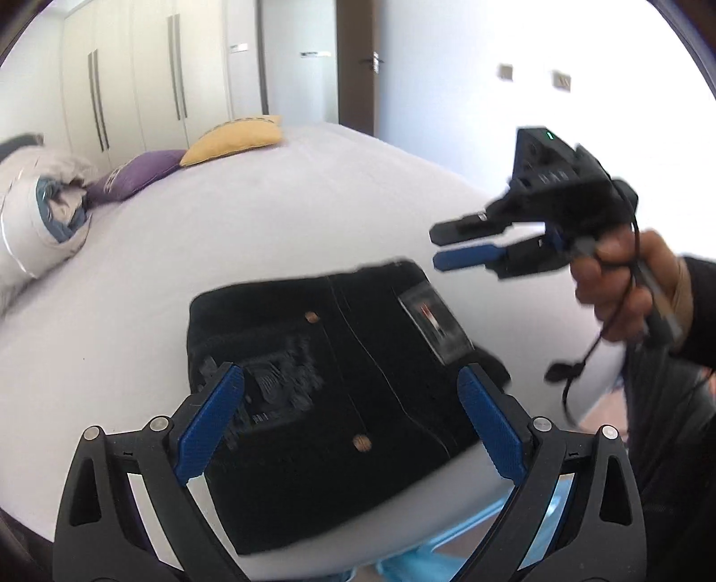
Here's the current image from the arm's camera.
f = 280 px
Q1. In this picture, how far from the camera is the yellow cushion near (236,137), in meters? Answer in JSON.
A1. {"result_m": 0.894}

Q2. From this vantage point, how far off is the purple cushion near (135,172), in meters? Answer in JSON.
A2. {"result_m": 0.699}

Q3. What's the z-distance of the white bed near (277,214) from the camera, in meters? Answer in JSON.
A3. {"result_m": 0.483}

Q4. Could you check if the dark door near (359,62) is closer to the camera than 1m? Answer in JSON.
A4. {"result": false}

Q5. Which is farther away in this picture, point (311,422) or point (136,278)? Answer in JSON.
A5. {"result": "point (136,278)"}

Q6. Length of the straight line joining the purple cushion near (135,172) and the white bed near (277,214), in meters? Answer in JSON.
A6. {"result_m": 0.735}

Q7. Which has more distance from the camera: point (469,71) or point (368,146)? Answer in JSON.
A7. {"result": "point (469,71)"}

Q8. How far back from the lens is point (430,195), in meters? Answer in JSON.
A8. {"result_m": 0.534}

